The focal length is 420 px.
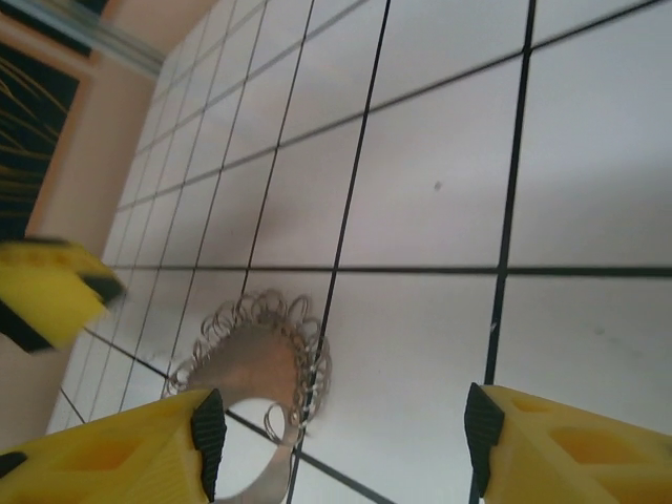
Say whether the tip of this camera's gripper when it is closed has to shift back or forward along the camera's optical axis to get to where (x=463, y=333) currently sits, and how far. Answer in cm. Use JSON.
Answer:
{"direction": "forward", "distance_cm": 7.4}

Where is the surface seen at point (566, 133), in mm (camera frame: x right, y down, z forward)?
(88, -47, 157)

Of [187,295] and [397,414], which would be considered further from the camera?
[187,295]

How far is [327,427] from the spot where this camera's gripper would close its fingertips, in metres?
0.13

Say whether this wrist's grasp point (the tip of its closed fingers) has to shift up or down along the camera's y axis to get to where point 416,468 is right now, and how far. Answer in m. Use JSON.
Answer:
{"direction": "down", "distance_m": 0.051}

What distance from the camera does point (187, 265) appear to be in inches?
15.89

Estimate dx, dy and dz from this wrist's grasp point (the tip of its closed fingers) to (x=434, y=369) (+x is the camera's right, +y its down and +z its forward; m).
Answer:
(0.039, 0.012, 0.079)

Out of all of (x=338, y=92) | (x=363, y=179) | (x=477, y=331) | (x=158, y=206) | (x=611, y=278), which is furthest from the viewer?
(x=158, y=206)

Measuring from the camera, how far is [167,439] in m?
0.07

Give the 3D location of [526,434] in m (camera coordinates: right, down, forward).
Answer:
(0.031, 0.029, 0.067)

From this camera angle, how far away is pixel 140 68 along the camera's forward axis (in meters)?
0.79

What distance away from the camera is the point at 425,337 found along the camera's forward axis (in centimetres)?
17.9

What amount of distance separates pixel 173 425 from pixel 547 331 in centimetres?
12.4

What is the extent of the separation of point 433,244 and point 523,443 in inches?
5.15

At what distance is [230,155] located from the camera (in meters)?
0.40

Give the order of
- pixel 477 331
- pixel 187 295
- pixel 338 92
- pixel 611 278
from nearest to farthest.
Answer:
pixel 611 278
pixel 477 331
pixel 338 92
pixel 187 295

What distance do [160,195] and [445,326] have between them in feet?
1.55

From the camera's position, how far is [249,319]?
0.941ft

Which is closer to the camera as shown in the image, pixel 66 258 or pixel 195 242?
pixel 66 258

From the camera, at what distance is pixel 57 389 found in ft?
2.27

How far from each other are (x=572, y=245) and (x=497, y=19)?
12.3cm

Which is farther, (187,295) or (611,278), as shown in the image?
(187,295)

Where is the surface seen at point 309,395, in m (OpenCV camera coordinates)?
(-0.014, 0.075, 0.223)

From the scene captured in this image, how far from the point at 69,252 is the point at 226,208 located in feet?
0.60

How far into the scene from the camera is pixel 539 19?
18.1 cm

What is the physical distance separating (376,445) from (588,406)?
0.09 meters

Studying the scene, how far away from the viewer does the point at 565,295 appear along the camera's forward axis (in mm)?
142
